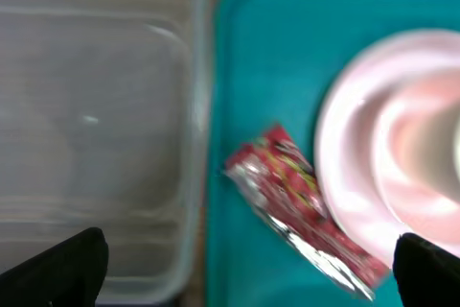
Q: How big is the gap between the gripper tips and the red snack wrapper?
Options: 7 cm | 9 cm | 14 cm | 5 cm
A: 14 cm
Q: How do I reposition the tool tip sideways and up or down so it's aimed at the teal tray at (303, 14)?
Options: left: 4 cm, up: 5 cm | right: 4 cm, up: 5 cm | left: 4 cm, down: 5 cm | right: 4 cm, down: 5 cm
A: right: 4 cm, up: 5 cm
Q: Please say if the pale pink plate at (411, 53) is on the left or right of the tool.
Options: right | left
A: right
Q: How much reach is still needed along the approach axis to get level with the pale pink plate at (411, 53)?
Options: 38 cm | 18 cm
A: 18 cm
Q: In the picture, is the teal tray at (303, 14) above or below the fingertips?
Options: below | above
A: above
